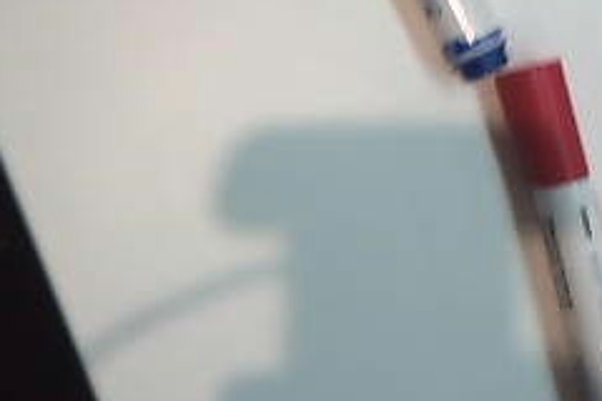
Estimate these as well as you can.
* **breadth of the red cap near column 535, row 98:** 1.5cm
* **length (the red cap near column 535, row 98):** 3.1cm
